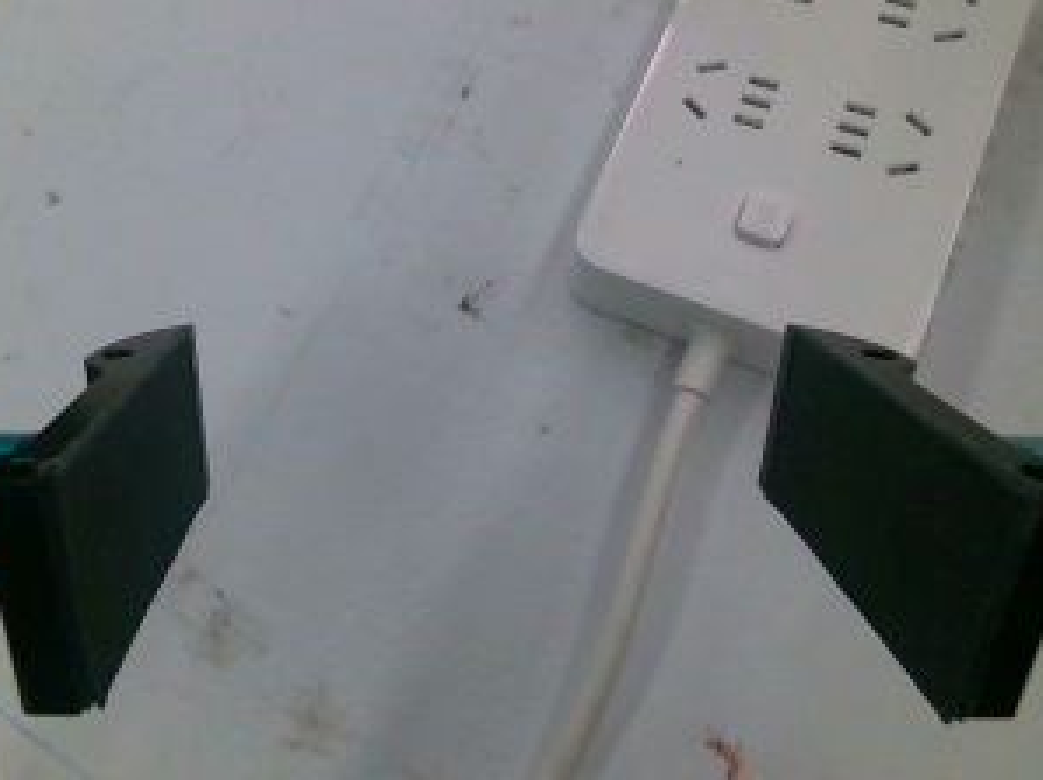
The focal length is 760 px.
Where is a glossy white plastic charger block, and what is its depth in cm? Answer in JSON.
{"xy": [775, 215], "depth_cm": 18.9}
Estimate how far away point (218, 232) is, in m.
0.251
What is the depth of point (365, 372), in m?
0.227
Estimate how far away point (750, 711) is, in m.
0.184
